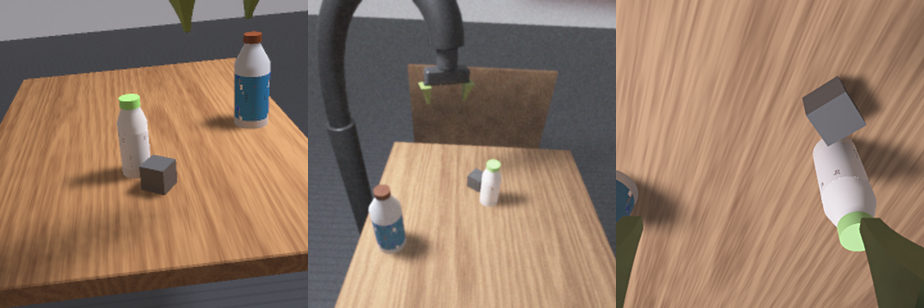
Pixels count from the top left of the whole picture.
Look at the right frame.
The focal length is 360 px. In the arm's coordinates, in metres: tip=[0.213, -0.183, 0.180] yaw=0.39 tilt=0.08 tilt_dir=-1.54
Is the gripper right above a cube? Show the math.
Cube: pixel (832, 111)
Spot straight below the gripper: (759, 42)
Gap right in the picture: about 0.065 m
Gap up in the picture: about -0.048 m
Picture right, in the arm's axes = (cos(yaw), sin(yaw)) = (cos(0.39), sin(0.39)) = (0.925, 0.380)
Picture up, in the arm's axes = (-sin(yaw), cos(yaw)) = (-0.380, 0.925)
Move = gap right * picture right + gap up * picture up = 0.065 * (0.925, 0.380) + (-0.048) * (-0.380, 0.925) = (0.078, -0.020) m
Target = tip + move = (0.213, -0.183) + (0.078, -0.020) = (0.291, -0.203) m
Length of the move = sqrt(0.078^2 + (-0.020)^2) = 0.081 m
Lined up (within 0.02 m)? 0.081 >= 0.02, so no
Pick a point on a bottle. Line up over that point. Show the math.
Bottle: pixel (844, 189)
Spot straight below the gripper: (759, 42)
Gap right in the picture: about 0.072 m
Gap up in the picture: about -0.095 m
Picture right, in the arm's axes = (cos(yaw), sin(yaw)) = (cos(0.39), sin(0.39)) = (0.925, 0.380)
Picture up, in the arm's axes = (-sin(yaw), cos(yaw)) = (-0.380, 0.925)
Move = gap right * picture right + gap up * picture up = 0.072 * (0.925, 0.380) + (-0.095) * (-0.380, 0.925) = (0.103, -0.061) m
Target = tip + move = (0.213, -0.183) + (0.103, -0.061) = (0.316, -0.244) m
Length of the move = sqrt(0.103^2 + (-0.061)^2) = 0.120 m
Lined up before moving (within 0.02 m)? 0.120 >= 0.02, so no
